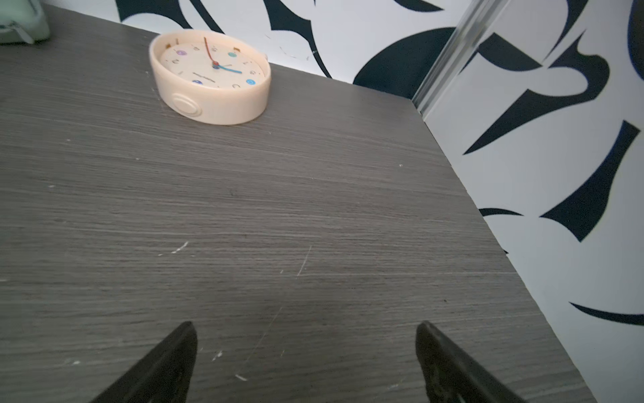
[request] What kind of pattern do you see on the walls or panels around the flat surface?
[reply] They have bold, dark curving shapes on a white background.
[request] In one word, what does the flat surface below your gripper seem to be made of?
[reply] Wood
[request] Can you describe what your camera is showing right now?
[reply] I see a scuffed grey-brown surface with a round, pale peach clock near the back, part of a greenish object in the top left corner, white panels with dark shapes behind and to the right, and two dark gripper fingers at the bottom.
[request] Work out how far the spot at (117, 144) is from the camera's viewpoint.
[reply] ~194 mm.
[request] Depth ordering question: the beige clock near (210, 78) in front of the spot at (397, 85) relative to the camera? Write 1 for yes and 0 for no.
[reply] 1
